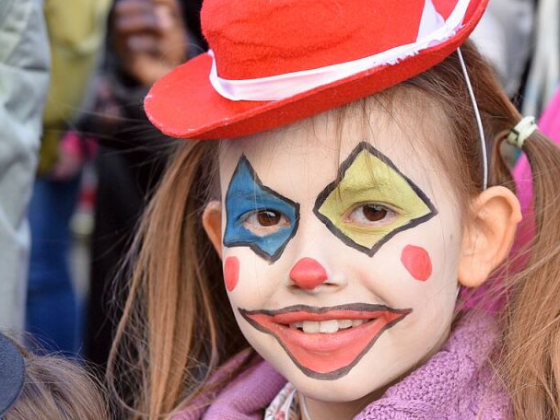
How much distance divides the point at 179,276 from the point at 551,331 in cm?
69

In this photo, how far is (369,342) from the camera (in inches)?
65.0

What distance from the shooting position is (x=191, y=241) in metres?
2.06

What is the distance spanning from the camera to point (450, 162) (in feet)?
5.61

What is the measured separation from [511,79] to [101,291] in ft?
3.93

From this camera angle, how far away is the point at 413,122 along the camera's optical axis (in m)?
1.68

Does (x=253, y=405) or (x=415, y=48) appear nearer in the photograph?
(x=415, y=48)

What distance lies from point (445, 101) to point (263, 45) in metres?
0.31

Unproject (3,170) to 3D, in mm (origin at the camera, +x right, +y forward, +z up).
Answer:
(-547, 2286, 77)

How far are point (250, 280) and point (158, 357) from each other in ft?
1.36

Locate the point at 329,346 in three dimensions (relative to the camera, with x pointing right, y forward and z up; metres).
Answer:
(0.07, 1.65, -0.20)

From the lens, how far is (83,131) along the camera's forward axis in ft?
9.76

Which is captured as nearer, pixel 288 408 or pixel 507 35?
pixel 288 408

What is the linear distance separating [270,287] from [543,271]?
1.46 ft

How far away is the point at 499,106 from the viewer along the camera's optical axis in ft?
6.17

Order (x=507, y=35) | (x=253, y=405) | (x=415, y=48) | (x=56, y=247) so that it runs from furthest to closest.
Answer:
(x=56, y=247)
(x=507, y=35)
(x=253, y=405)
(x=415, y=48)

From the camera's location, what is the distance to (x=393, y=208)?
5.39 feet

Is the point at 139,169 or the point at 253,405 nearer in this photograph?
the point at 253,405

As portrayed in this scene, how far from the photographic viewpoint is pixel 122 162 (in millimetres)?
2962

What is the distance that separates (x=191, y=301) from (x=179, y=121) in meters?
0.45

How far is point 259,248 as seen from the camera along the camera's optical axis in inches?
66.8

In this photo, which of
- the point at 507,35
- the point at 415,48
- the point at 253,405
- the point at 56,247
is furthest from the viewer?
the point at 56,247

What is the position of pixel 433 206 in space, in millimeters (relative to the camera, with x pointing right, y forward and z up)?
(225, 1663, 5)
